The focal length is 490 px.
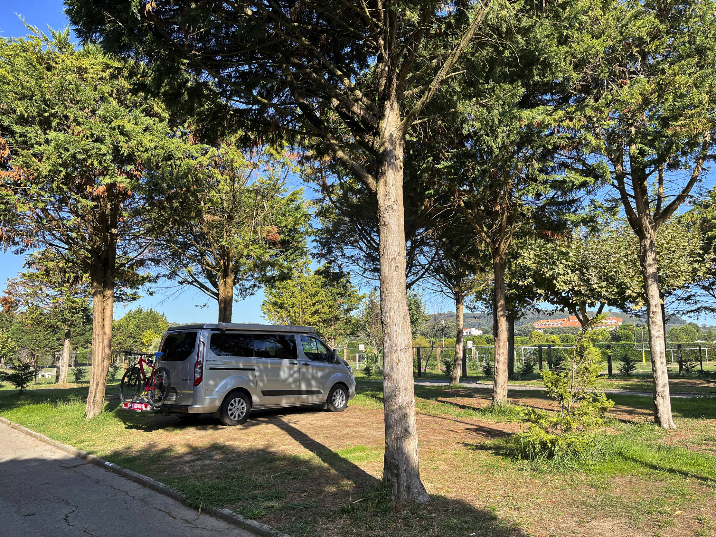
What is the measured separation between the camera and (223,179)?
16.4 m

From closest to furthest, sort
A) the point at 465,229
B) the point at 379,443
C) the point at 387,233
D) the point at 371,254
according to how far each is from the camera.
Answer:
the point at 387,233 < the point at 379,443 < the point at 465,229 < the point at 371,254

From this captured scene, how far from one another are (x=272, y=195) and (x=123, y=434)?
9882mm

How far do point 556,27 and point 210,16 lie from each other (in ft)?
21.3

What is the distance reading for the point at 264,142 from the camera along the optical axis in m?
8.25

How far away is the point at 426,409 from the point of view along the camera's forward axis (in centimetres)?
1235

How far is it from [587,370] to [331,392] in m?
7.28

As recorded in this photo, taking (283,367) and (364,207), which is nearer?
(283,367)

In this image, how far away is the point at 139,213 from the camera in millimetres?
12188

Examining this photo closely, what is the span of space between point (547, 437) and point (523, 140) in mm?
5905

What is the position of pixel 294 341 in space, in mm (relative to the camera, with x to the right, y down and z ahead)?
(-1578, 1800, 12055)

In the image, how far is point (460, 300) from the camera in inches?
785

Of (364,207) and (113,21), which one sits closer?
(113,21)

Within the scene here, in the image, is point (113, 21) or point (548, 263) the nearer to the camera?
point (113, 21)

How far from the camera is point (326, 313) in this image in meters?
31.1

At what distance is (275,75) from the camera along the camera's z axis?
704 centimetres

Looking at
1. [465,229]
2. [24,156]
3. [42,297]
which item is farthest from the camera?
[42,297]

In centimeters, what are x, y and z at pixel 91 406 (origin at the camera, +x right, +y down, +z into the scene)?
(-646, 335, 1179)

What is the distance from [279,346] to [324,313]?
19.4 metres

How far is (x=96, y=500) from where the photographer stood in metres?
5.77

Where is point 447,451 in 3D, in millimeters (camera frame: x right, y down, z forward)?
(1375, 2805, 7449)

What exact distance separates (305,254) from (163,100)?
13.2 m

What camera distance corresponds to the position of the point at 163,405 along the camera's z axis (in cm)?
986
